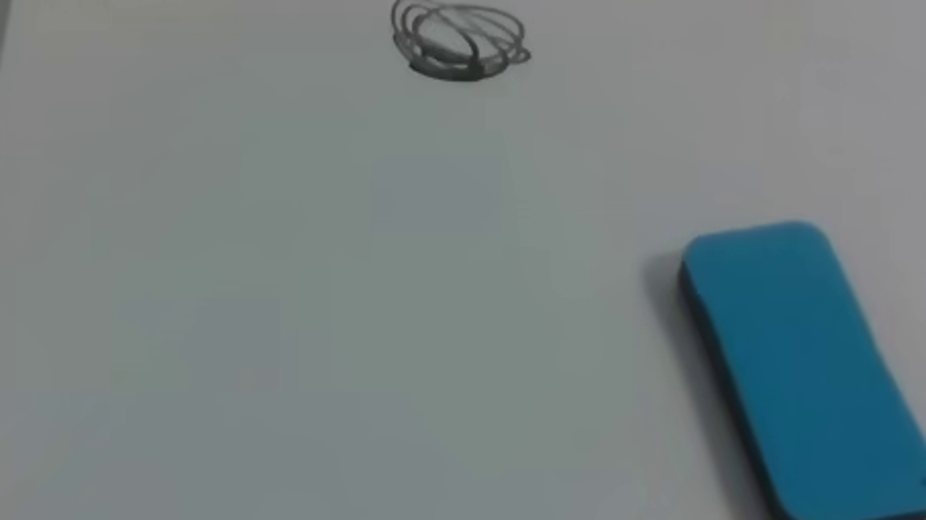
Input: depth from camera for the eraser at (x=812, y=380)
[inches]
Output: I'd say 17.9 inches.
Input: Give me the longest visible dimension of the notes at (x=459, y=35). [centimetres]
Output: Estimated 6.4 centimetres.
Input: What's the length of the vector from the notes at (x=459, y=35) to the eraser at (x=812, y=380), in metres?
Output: About 0.232 metres apart.
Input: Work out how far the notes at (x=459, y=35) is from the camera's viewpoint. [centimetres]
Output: About 57.4 centimetres.
